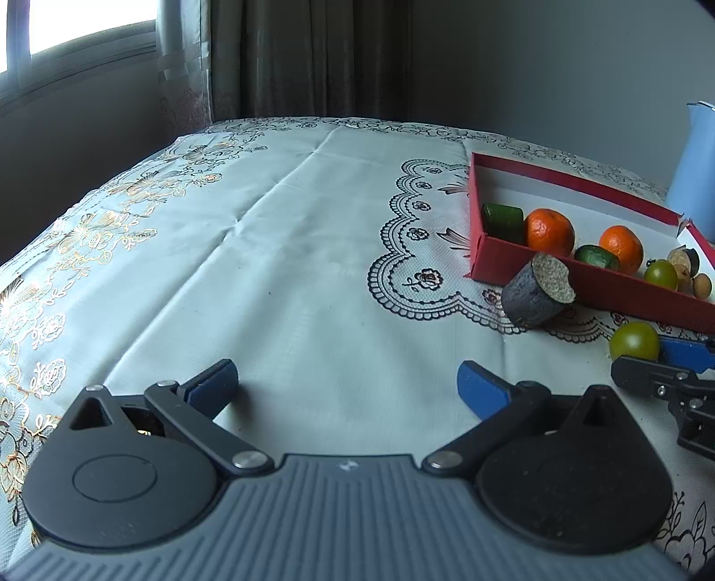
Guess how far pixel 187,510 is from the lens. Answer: 4.3 centimetres
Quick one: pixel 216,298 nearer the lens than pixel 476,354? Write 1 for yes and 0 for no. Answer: 0
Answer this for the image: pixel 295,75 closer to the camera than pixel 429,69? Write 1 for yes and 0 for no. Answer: 1
